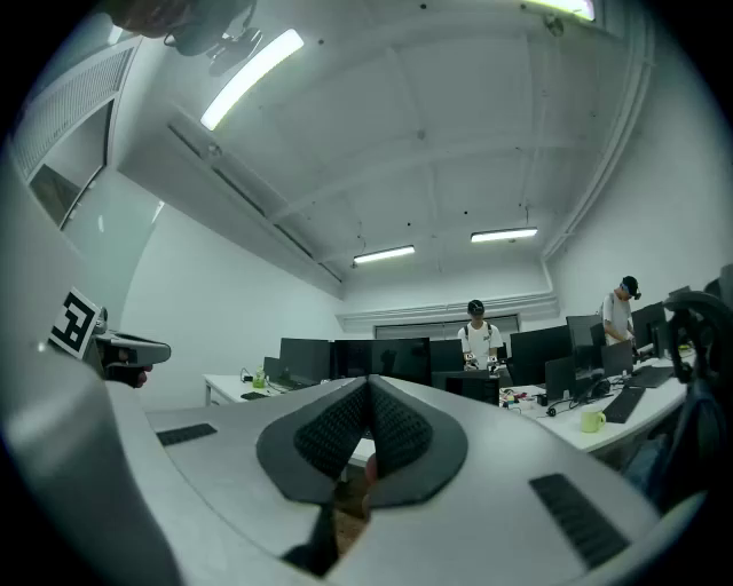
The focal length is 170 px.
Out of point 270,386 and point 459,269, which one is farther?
point 459,269

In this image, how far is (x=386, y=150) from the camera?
191.8 cm

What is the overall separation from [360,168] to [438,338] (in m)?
3.80

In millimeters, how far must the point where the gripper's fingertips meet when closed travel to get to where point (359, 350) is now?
998

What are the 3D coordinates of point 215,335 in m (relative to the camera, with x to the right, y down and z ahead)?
(-2.016, 0.584, 1.787)

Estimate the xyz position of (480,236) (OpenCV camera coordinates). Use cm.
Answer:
(182.7, -91.1, 249.6)

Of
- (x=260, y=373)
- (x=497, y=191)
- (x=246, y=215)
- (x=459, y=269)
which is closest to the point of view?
(x=260, y=373)

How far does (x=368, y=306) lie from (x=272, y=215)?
3111 mm

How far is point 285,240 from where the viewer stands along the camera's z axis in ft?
10.81

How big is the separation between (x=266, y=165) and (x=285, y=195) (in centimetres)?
61.7

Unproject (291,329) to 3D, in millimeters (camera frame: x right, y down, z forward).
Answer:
(-1483, 715, 3074)

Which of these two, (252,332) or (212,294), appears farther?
(252,332)

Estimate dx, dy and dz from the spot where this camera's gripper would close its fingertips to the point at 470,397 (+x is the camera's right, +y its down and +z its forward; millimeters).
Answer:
(563, 537, 682)

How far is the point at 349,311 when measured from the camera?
15.756 feet

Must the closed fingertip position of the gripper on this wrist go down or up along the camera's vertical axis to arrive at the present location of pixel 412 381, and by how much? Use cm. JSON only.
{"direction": "down", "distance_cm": 43.9}

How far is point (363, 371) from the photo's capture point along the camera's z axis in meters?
1.00

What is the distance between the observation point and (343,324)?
484.4cm

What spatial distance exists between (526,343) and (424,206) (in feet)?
8.69

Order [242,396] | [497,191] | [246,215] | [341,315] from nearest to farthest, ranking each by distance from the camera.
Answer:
[242,396] → [497,191] → [246,215] → [341,315]

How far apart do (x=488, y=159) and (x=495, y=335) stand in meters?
2.40

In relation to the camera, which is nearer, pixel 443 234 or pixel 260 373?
pixel 260 373

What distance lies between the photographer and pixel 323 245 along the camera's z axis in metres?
3.94

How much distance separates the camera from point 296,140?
5.732 ft

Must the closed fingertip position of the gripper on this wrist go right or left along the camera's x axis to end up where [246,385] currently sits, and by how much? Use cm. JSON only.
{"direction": "left", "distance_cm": 109.2}

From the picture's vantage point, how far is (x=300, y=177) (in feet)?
7.58

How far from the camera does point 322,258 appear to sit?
13.445 feet

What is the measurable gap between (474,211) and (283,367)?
12.237 feet
